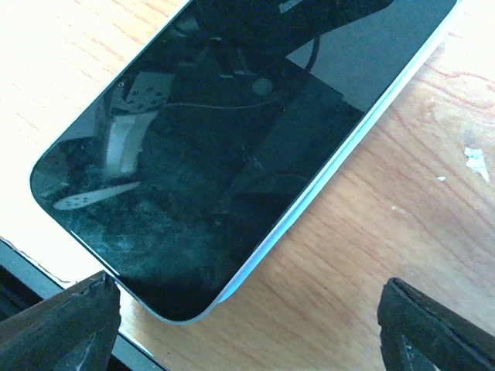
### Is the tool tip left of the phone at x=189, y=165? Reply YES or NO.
NO.

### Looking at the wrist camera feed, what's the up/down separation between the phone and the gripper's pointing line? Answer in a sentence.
From the hand camera's perspective, the phone is offset from the gripper centerline by 3.5 cm up.

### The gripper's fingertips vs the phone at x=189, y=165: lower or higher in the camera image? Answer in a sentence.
In the camera image, the gripper's fingertips appear lower than the phone at x=189, y=165.

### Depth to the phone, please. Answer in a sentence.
From where the picture was taken, the phone is about 9.4 cm away.

